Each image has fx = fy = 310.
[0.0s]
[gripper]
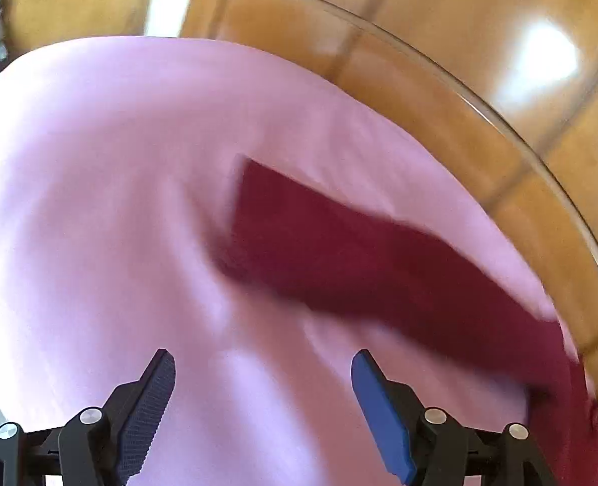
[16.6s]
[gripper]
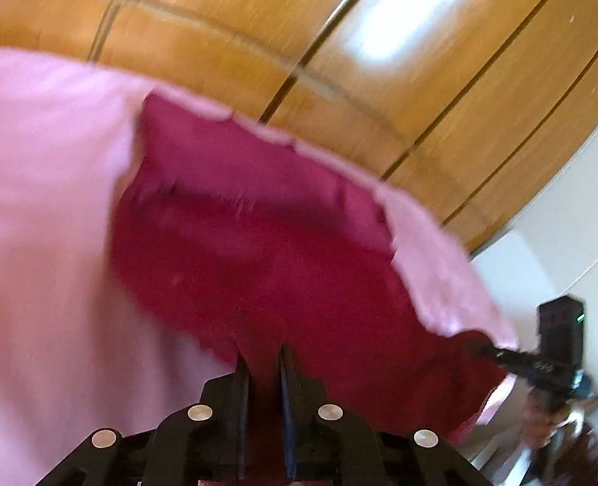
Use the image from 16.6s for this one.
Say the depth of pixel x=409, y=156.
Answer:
82 cm
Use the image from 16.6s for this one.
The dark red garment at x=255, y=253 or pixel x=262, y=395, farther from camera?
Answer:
the dark red garment at x=255, y=253
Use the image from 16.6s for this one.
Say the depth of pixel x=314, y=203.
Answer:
41 cm
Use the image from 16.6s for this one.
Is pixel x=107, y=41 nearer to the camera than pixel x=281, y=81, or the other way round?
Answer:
pixel x=107, y=41
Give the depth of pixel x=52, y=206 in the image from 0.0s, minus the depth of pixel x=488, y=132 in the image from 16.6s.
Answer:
-65 cm
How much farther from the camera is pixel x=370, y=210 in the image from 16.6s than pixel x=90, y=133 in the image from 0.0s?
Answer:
32 cm
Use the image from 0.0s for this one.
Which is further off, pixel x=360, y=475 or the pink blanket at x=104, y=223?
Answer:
the pink blanket at x=104, y=223
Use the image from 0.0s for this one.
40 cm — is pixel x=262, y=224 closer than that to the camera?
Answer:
yep
